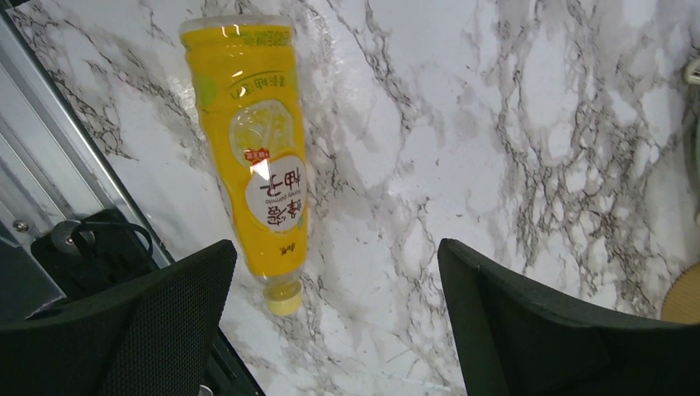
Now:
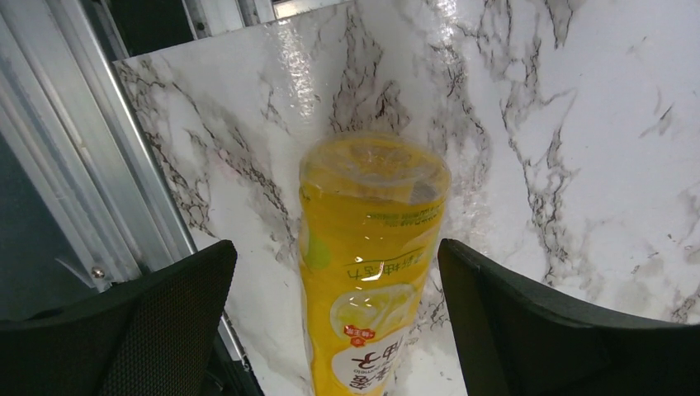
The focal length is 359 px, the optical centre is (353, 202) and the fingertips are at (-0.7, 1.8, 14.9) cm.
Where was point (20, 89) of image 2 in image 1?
out of view
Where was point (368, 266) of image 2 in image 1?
[244, 84]
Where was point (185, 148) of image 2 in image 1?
[87, 77]
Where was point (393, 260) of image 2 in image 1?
[260, 74]
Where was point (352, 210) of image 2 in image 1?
[219, 36]
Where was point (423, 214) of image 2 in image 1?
[270, 35]
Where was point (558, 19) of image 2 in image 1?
out of view
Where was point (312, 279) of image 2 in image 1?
[208, 116]
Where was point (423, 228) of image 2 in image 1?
[276, 51]
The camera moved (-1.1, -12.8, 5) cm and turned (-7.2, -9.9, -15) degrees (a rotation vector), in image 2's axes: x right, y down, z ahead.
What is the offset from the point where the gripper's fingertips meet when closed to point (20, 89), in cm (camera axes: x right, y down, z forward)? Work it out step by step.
In image 1: out of view, so can't triangulate
Depth: about 20.6 cm
Right of the camera: about -19.3 cm
Down from the camera: about -6.6 cm
Offset = (right, down, depth) - fingertips = (-19.3, -6.6, 20.6) - (-0.7, 1.8, 14.9) = (-18.6, -8.4, 5.7) cm
If I closed now, would that point be between the fingertips? no
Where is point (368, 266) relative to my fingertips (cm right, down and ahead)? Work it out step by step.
In image 1: (244, 84)
Lens distortion: small
With the camera's turn undone = (244, 84) rotated by (7.2, 9.9, 15) degrees = (345, 19)
Parallax in y = 19 - 266 = -247 px
Pixels from centre = 19 - 202 = -183 px
Depth = (focal length * move down - pixels from centre * move ahead) / parallax = (359 * (-12.8) - (-183) * 5) / (-247) = (-4595.2 - (-915)) / (-247) = -3680.2 / (-247) = 14.9 cm
Right of the camera = (x - centre x) * depth / focal length = (368 - 353) * 14.9 / 359 = 0.6 cm
Down from the camera = (y - centre y) * depth / focal length = (266 - 202) * 14.9 / 359 = 2.7 cm
Offset = (right, down, depth) - fingertips = (0.6, 2.7, 14.9) - (-0.7, 1.8, 14.9) = (1.3, 0.9, 0.0) cm
If I closed now, would that point be between the fingertips? yes
